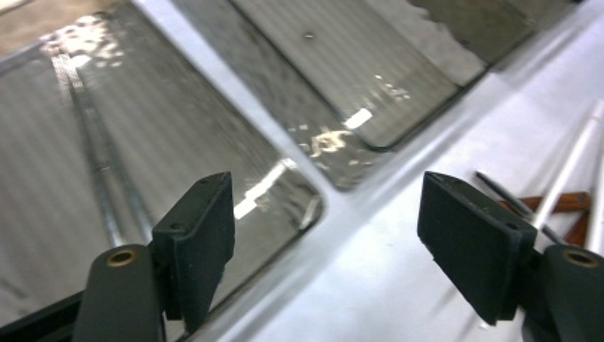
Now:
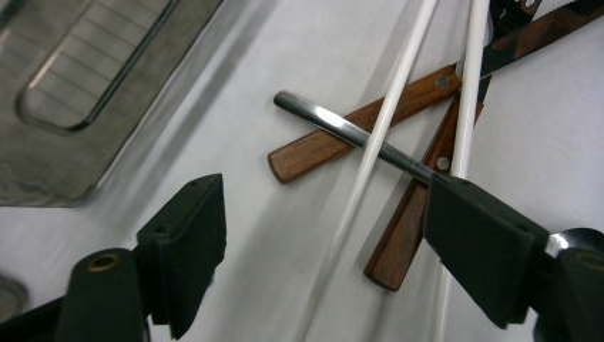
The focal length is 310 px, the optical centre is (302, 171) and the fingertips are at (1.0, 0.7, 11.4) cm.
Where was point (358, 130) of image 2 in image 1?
[527, 208]
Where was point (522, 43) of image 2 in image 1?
out of view
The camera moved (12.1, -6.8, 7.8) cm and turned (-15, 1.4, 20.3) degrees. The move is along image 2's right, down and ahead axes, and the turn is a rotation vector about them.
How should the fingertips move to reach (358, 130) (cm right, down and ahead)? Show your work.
Same point in image 1: (527, 208)
Lens distortion: small
With the camera's turn undone = (527, 208) rotated by (15, -1.4, -20.3) degrees = (508, 47)
Disparity in x = 508 − 358 = 150 px
Pixels from centre = 508 − 302 = 206 px
Depth = (focal length × move right − pixels from centre × move ahead) ÷ disparity = (310 × 12.1 − 206 × 7.8) ÷ 150 = (3751 − 1606.8) ÷ 150 = 2144.2 ÷ 150 = 14.3 cm
Right of the camera = (x − centre x) × depth ÷ focal length = (358 − 302) × 14.3 ÷ 310 = 2.6 cm
Down from the camera = (y − centre y) × depth ÷ focal length = (130 − 171) × 14.3 ÷ 310 = -1.9 cm
From the fingertips = (right, down, depth) − fingertips = (2.6, -1.9, 14.3) − (1.0, 0.7, 11.4) = (1.6, -2.6, 2.9) cm
Between the fingers? no
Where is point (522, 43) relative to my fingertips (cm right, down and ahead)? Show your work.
Same point in image 1: out of view, so can't triangulate
Depth by eye ≈ 15.5 cm
Right of the camera = (x − centre x) × depth ÷ focal length = (522 − 302) × 15.5 ÷ 310 = 11.0 cm
Down from the camera = (y − centre y) × depth ÷ focal length = (43 − 171) × 15.5 ÷ 310 = -6.4 cm
From the fingertips = (right, down, depth) − fingertips = (11.0, -6.4, 15.5) − (1.0, 0.7, 11.4) = (10.0, -7.1, 4.1) cm
Between the fingers? no
